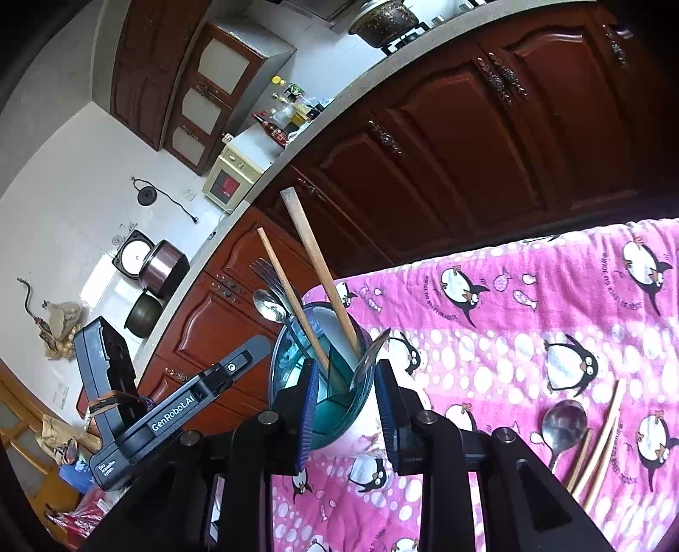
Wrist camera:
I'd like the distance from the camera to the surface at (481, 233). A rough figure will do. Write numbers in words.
eighty-six centimetres
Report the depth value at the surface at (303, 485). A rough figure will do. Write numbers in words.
twenty-eight centimetres
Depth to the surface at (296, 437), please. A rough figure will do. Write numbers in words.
seven centimetres
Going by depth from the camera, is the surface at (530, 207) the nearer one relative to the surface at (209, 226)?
yes
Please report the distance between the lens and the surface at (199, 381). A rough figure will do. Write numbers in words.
thirteen centimetres
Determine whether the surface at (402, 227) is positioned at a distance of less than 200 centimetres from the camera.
yes
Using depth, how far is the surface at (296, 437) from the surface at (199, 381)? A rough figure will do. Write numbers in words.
nine centimetres
